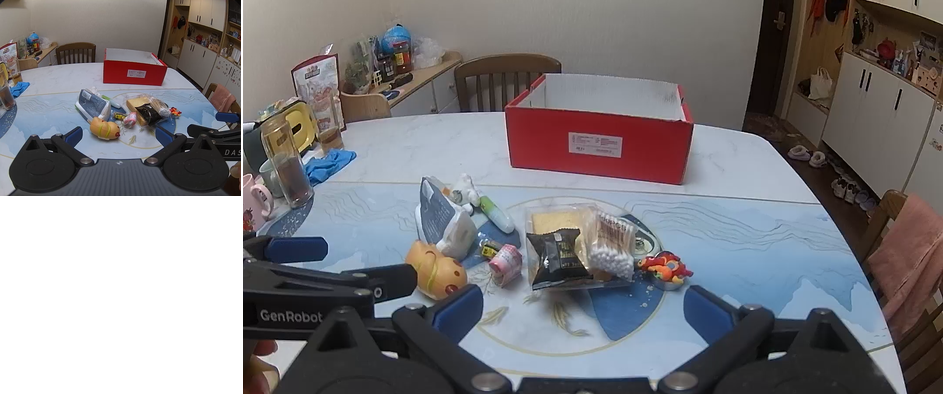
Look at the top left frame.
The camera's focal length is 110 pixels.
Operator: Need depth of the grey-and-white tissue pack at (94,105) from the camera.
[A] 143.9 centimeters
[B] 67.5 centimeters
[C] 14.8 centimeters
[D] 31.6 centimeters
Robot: D
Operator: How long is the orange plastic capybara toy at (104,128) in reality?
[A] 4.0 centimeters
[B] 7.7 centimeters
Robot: B
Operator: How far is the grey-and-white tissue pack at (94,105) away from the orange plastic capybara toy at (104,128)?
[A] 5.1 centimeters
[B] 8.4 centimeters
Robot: B
